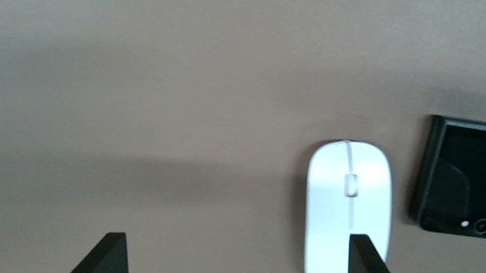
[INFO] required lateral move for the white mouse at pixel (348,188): right
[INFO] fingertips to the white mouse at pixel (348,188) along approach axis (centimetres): 8.1
